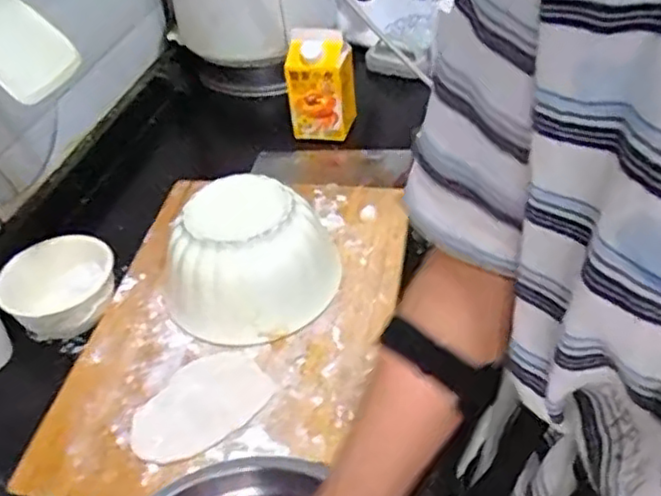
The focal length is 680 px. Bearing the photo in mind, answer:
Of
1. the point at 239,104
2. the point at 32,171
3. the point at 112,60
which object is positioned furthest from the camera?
the point at 239,104

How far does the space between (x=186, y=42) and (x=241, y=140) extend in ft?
0.576

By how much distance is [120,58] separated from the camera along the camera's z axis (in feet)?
3.342

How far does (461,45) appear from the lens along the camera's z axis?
33.1 cm

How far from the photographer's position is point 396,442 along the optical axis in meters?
0.381

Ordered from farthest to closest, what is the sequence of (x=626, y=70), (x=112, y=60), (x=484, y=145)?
(x=112, y=60) > (x=484, y=145) > (x=626, y=70)

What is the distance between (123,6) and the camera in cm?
101.4

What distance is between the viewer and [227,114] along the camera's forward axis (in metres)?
1.091

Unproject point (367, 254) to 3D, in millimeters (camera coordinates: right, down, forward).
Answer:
(41, 7, 749)

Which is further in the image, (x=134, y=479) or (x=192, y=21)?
(x=192, y=21)

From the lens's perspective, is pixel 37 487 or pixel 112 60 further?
pixel 112 60

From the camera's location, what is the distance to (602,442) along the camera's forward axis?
0.293m

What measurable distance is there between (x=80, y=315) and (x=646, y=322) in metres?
0.575

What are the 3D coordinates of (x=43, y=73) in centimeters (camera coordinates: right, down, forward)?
(-24.0, -14.6, 57.0)

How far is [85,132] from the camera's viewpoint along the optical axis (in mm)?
929

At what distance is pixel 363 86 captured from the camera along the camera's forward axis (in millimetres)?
1129

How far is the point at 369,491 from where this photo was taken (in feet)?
1.227

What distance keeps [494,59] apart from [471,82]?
0.021 meters

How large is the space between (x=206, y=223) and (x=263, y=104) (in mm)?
507

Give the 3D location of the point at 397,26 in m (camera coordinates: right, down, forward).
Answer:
(0.115, -0.380, 1.171)

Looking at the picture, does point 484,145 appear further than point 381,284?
No

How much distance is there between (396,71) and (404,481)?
87.4cm

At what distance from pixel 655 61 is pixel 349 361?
0.452 metres
